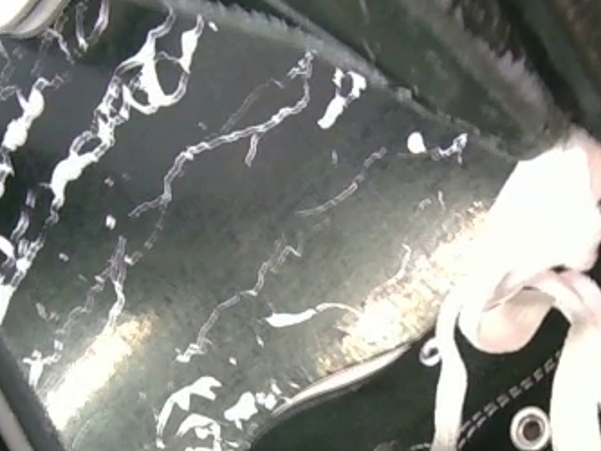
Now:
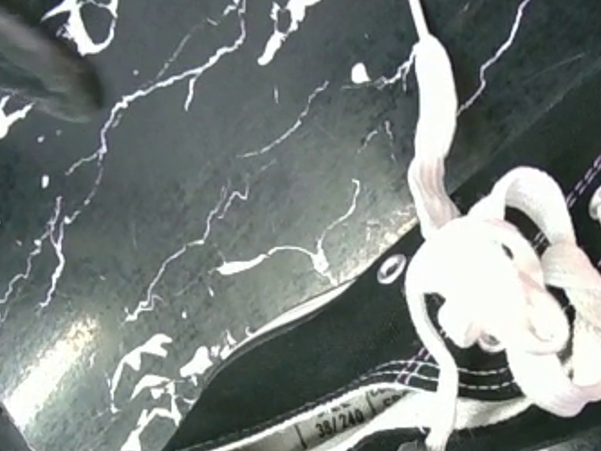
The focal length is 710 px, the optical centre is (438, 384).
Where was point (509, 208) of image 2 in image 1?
[550, 308]
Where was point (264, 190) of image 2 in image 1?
[316, 248]
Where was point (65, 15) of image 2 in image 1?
[139, 66]
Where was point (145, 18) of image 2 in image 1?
[214, 75]
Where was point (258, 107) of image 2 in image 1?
[317, 167]
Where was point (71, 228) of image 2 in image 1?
[131, 268]
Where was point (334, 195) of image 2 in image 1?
[384, 259]
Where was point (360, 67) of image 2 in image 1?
[416, 136]
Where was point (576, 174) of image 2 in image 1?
out of view
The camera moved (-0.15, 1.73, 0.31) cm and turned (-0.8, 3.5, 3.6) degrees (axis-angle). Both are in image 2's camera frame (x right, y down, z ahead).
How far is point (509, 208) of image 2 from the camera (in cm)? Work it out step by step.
Same point in image 1: (550, 308)
Lens distortion: small
Corrected for the turn = (550, 308) rotated by (0.8, -3.5, -3.6) degrees = (501, 293)
Disparity in y = 293 - 208 = 85 px
Pixels from centre = 293 - 384 = -91 px
Depth = (focal length × move down - pixels from centre × move ahead) / disparity = (710 × 1.73 - (-91) × 0.31) / 85 = (1228.3 - (-28.21)) / 85 = 1256.51 / 85 = 14.8 cm
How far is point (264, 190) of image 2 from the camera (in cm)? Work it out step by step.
Same point in image 1: (316, 248)
Lens distortion: small
Corrected for the turn = (316, 248) rotated by (0.8, -3.5, -3.6) degrees = (262, 245)
Disparity in y = 245 - 190 = 55 px
Pixels from centre = 245 - 384 = -139 px
Depth = (focal length × move down - pixels from centre × move ahead) / disparity = (710 × 1.73 - (-139) × 0.31) / 55 = (1228.3 - (-43.09)) / 55 = 1271.39 / 55 = 23.1 cm
